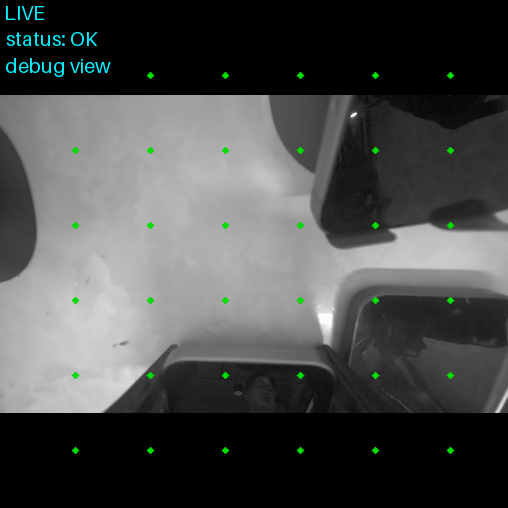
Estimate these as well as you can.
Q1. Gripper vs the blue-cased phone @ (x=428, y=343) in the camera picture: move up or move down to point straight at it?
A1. up

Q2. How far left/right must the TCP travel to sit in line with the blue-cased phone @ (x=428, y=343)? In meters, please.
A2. 0.084 meters to the right

